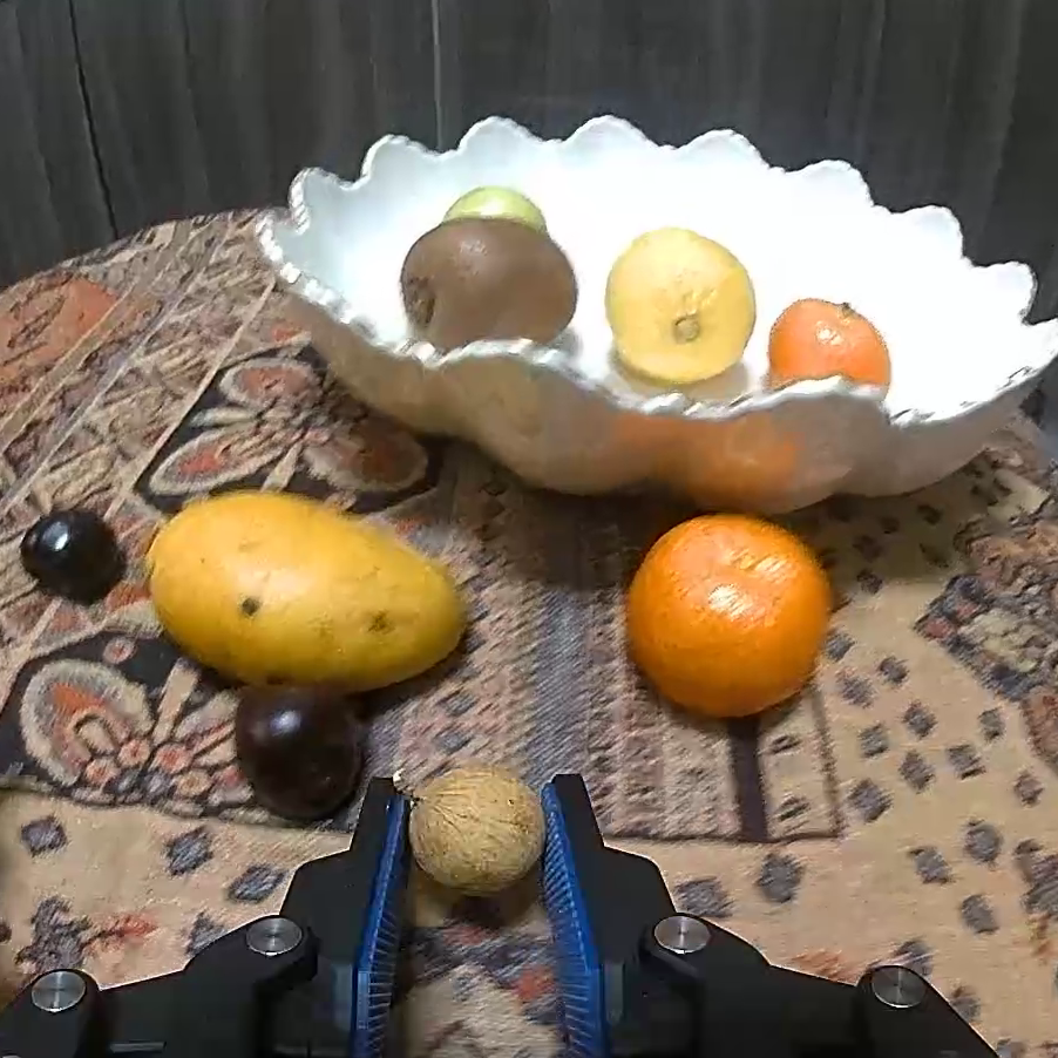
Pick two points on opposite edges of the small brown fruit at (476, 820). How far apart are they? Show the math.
Physical size ≈ 2.0 cm
Endpoints: (476, 766), (476, 895)
Size in the image = 895 - 766 = 129 px
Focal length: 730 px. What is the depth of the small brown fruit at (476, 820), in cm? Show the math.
Distance from the camera = focal length * physical size / size in the image = 730 * 2.0 / 129 = 11.3 cm
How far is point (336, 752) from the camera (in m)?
0.136
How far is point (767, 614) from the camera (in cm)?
13.7
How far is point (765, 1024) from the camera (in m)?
0.060
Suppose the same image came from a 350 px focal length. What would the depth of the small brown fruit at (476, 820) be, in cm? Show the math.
Distance from the camera = focal length * physical size / size in the image = 350 * 2.0 / 129 = 5.4 cm
